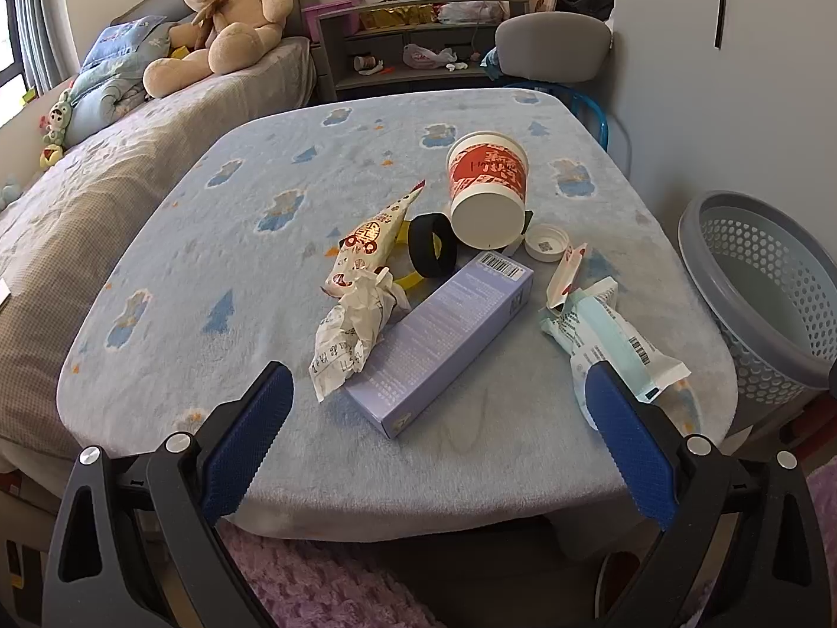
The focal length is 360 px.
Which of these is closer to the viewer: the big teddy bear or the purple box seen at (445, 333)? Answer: purple box
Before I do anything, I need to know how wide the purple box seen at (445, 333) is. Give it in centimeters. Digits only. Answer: 5
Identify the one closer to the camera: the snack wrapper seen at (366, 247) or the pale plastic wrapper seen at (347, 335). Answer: pale plastic wrapper
